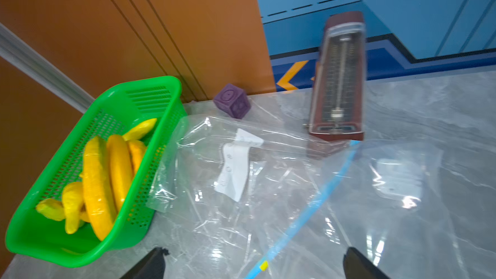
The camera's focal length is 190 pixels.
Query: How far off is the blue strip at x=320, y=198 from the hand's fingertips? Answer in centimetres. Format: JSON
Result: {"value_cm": 24.6}
